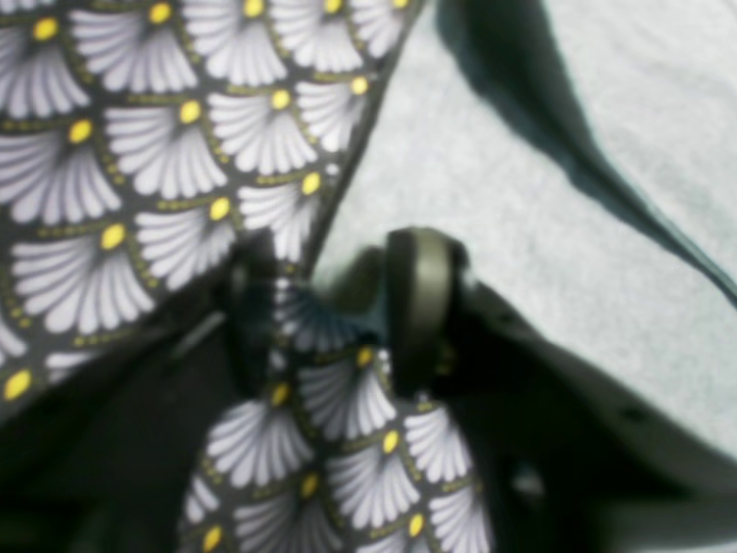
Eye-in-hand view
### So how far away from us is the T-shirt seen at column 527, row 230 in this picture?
15.3 centimetres.

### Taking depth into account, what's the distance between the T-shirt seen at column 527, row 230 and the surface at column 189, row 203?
11.3 centimetres.

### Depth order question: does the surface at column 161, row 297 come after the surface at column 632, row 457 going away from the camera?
Yes.

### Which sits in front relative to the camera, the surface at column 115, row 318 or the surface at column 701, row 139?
The surface at column 115, row 318.

